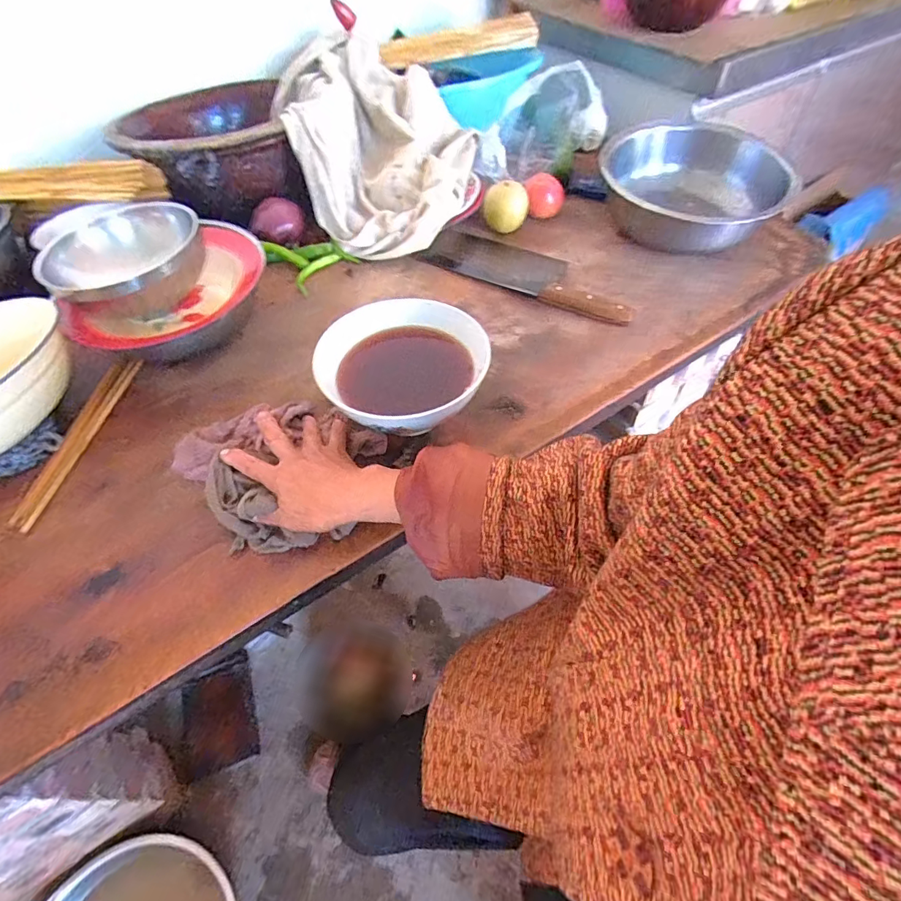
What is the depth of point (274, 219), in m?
0.665
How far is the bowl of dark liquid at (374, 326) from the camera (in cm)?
50.6
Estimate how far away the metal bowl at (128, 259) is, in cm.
53.4
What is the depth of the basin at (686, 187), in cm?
69.4
